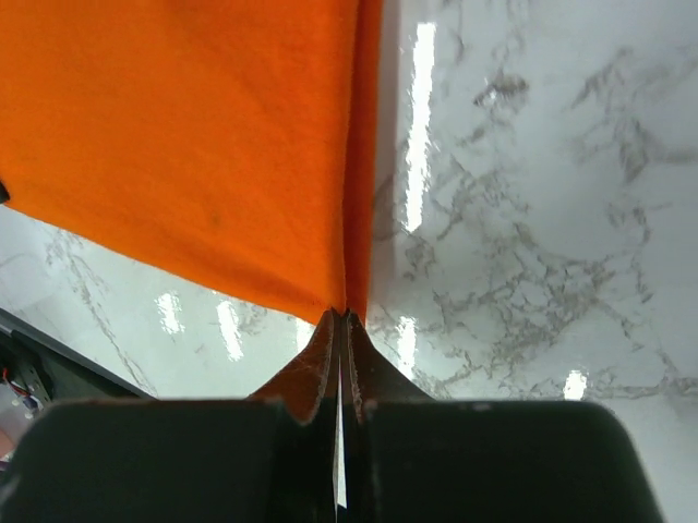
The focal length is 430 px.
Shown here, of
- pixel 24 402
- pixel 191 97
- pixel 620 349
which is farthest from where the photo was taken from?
pixel 24 402

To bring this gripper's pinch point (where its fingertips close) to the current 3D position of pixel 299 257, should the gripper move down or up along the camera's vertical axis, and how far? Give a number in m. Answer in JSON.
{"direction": "up", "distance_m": 0.022}

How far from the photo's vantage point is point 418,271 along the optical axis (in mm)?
143

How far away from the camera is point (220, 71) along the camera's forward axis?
0.14m

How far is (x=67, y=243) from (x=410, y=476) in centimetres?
30.6

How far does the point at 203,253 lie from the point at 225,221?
1.01 inches

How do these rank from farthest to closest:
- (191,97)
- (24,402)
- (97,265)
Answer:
(24,402) > (97,265) > (191,97)

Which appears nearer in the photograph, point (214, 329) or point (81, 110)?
point (81, 110)

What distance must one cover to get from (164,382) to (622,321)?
27.8cm

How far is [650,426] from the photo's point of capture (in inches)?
4.93

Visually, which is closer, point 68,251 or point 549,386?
point 549,386

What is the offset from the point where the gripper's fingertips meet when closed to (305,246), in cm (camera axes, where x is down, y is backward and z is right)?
(-2.6, -0.2, -1.3)

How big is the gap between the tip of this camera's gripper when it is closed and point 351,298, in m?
0.01

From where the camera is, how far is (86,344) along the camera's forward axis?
1.116 feet

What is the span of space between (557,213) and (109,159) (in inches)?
7.17

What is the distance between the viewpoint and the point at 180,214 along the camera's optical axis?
180 millimetres

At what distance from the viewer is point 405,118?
0.396 feet

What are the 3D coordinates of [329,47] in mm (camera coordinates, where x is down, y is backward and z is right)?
(-58, -115, -5)

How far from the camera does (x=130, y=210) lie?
0.20 metres

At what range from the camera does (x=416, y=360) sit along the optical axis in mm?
162

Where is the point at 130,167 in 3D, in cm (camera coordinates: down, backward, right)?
(-4.1, -18.4, -9.4)

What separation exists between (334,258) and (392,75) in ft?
0.20

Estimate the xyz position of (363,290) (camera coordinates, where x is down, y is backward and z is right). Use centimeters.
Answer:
(1.0, -15.4, 0.6)

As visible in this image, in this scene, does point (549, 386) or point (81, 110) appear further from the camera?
point (81, 110)

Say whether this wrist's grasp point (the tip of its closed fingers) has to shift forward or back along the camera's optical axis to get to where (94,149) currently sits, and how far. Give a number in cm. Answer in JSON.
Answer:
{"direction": "forward", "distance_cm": 4.2}

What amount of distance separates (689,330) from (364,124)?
0.10 m

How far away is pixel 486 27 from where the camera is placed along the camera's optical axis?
0.330 ft
